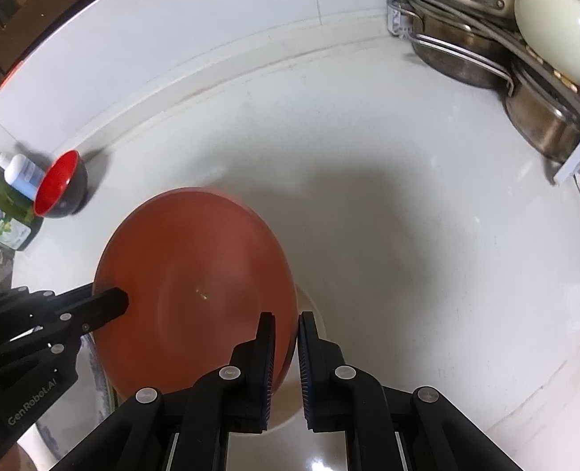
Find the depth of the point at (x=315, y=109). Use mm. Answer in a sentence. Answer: The z-distance from the camera to the point at (x=315, y=109) is 313 millimeters.
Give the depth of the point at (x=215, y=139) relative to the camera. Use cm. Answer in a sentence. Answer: Looking through the camera, the point at (x=215, y=139) is about 32.2 centimeters away.
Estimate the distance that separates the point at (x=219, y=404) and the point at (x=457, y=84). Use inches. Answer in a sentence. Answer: The 3D distance between the point at (x=219, y=404) and the point at (x=457, y=84) comes to 17.6 inches.
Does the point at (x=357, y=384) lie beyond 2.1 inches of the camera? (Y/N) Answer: Y.
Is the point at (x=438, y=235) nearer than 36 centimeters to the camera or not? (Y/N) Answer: Y.
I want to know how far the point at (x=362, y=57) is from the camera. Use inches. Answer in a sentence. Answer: The range from the camera to the point at (x=362, y=57) is 13.9 inches.
